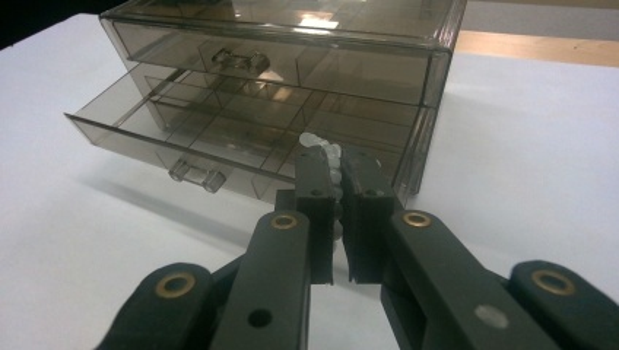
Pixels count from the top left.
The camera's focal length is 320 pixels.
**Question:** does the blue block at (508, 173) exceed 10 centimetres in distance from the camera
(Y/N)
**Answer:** There isn't a blue block in this view.

**Question:** Of the box at (292, 59) and the spot at pixel (371, 222), which one is farther from the camera? Reply in plain English.
**Answer:** The box at (292, 59) lies farther out.

**Question:** Is the spot at pixel (108, 222) less than 37 centimetres out from the lens? (Y/N)
**Answer:** Y

